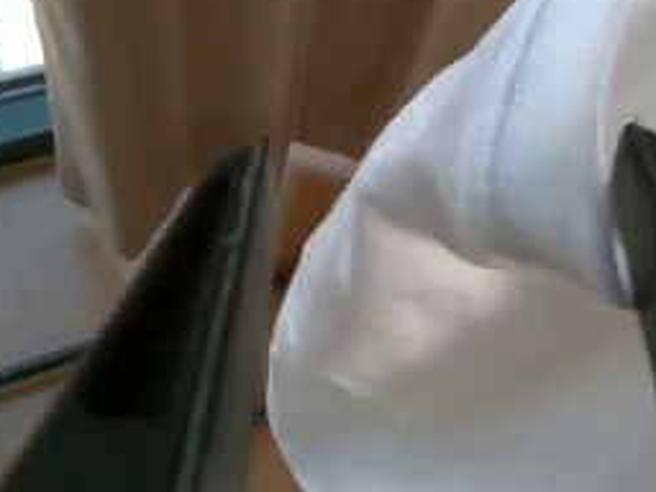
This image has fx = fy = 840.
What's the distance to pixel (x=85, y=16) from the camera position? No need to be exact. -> Around 71 centimeters.
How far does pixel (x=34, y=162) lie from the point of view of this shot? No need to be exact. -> Around 123 centimeters.
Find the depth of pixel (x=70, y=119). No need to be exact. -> Around 89 centimeters.
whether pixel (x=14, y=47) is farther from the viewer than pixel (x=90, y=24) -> Yes.
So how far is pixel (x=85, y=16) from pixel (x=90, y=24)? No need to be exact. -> Around 1 centimeter.
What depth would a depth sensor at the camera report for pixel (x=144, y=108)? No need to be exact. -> Around 89 centimeters.
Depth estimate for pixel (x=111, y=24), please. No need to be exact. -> Around 75 centimeters.
